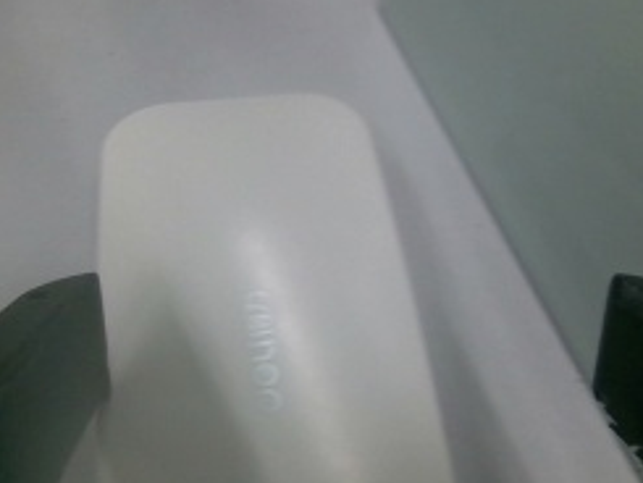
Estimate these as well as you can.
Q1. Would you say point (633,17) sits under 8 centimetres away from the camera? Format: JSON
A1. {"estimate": false}

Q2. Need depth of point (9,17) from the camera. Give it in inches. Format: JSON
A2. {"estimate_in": 6.9}

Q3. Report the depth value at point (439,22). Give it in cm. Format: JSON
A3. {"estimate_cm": 16.5}

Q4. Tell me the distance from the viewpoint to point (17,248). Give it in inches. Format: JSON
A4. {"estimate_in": 5.5}

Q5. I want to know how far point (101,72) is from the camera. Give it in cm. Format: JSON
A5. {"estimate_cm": 16.8}

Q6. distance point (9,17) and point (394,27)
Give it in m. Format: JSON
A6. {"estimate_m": 0.119}

